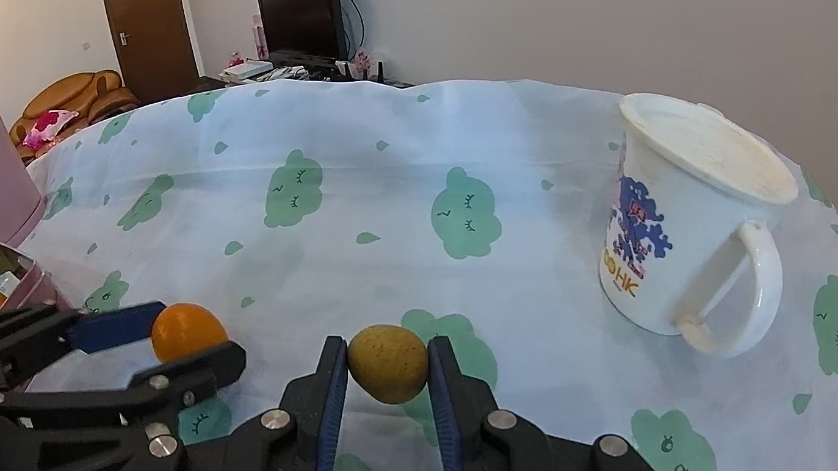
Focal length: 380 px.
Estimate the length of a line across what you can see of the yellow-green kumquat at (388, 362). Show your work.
Physical span ≈ 2.6 cm
Endpoints: (388, 324), (388, 404)
Apparent span = 404 - 324 = 80 px
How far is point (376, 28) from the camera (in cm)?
144.1
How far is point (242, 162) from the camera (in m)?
0.28
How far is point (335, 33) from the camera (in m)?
1.46
